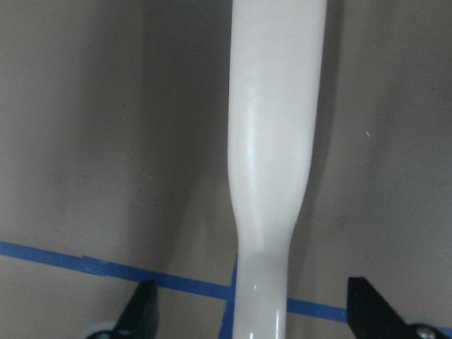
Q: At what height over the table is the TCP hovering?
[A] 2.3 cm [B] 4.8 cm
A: B
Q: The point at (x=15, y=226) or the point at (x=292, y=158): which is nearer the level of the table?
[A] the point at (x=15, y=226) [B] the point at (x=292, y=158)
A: A
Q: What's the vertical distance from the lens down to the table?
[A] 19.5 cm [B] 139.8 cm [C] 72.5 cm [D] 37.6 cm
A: A
